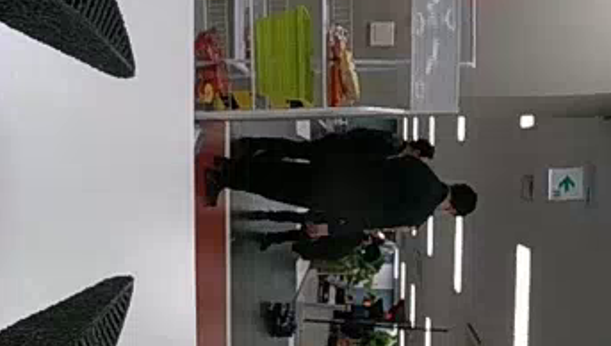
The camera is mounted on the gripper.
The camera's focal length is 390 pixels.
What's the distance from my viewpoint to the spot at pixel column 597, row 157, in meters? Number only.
2.837
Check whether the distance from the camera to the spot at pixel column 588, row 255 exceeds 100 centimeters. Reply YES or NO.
YES.
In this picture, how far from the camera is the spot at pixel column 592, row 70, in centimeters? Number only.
195.6
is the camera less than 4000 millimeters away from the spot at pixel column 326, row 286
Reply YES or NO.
NO.
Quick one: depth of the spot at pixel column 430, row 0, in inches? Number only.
64.0
